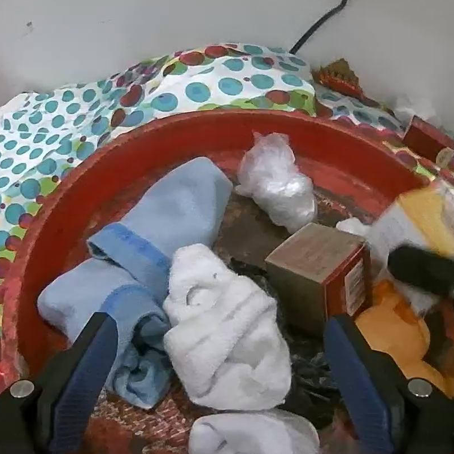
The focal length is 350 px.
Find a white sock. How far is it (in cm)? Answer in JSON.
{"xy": [223, 335], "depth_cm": 13.1}
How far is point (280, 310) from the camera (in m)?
0.169
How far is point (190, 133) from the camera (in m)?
0.264
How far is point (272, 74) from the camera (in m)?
0.345
